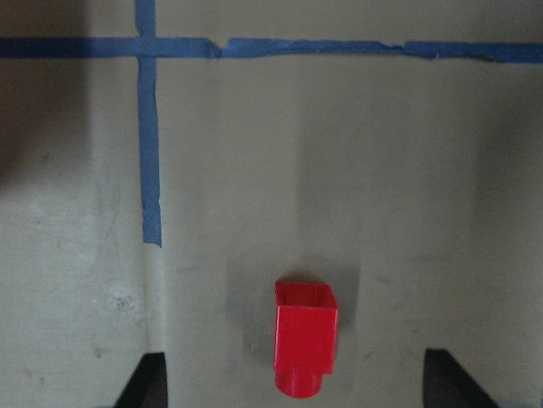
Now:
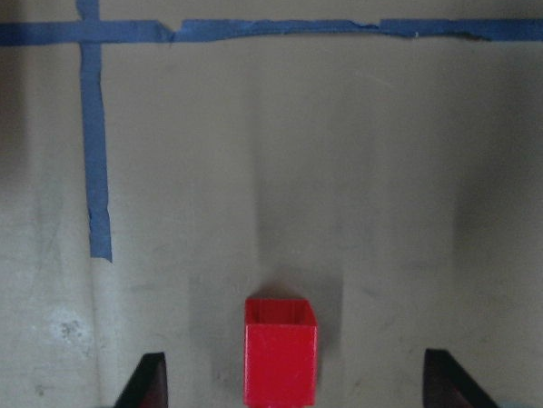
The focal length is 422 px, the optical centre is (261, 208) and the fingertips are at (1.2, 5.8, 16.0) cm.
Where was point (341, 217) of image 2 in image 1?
[361, 215]
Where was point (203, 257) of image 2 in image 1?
[240, 246]
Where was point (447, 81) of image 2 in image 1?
[462, 97]
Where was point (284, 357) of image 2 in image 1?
[308, 334]
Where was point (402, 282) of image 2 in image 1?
[412, 272]
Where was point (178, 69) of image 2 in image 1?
[224, 82]
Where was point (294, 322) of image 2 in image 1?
[317, 303]
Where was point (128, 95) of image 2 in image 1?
[179, 104]
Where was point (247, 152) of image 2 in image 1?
[281, 156]
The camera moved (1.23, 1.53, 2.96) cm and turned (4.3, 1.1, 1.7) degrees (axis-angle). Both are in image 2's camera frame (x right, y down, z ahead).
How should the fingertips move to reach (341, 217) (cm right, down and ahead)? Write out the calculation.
In image 1: (361, 215)
Lens distortion: small
With the camera's turn undone = (361, 215) rotated by (-4.3, -1.1, -1.7) degrees = (353, 244)
Parallax in y = 244 - 217 = 27 px
Pixels from centre = 244 - 208 = 36 px
Depth = (focal length * move down - pixels from centre * move ahead) / parallax = (422 * 1.53 - 36 * 2.96) / 27 = (645.66 - 106.56) / 27 = 539.1 / 27 = 20.0 cm
Right of the camera = (x - centre x) * depth / focal length = (341 - 261) * 20.0 / 422 = 3.8 cm
Down from the camera = (y - centre y) * depth / focal length = (217 - 208) * 20.0 / 422 = 0.4 cm
From the fingertips = (right, down, depth) - fingertips = (3.8, 0.4, 20.0) - (1.2, 5.8, 16.0) = (2.6, -5.4, 4.0) cm
If I closed now, would that point be between the fingertips? no
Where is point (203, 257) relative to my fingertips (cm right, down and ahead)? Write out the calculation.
In image 1: (240, 246)
Lens distortion: small
With the camera's turn undone = (240, 246) rotated by (-4.3, -1.1, -1.7) degrees = (233, 279)
Parallax in x = 233 - 203 = 30 px
Pixels from centre = 233 - 261 = -28 px
Depth = (focal length * move right - pixels from centre * move ahead) / parallax = (422 * 1.23 - (-28) * 2.96) / 30 = (519.06 - (-82.88)) / 30 = 601.94 / 30 = 20.1 cm
Right of the camera = (x - centre x) * depth / focal length = (203 - 261) * 20.1 / 422 = -2.8 cm
Down from the camera = (y - centre y) * depth / focal length = (257 - 208) * 20.1 / 422 = 2.3 cm
From the fingertips = (right, down, depth) - fingertips = (-2.8, 2.3, 20.1) - (1.2, 5.8, 16.0) = (-4.0, -3.5, 4.1) cm
If I closed now, would that point be between the fingertips? no
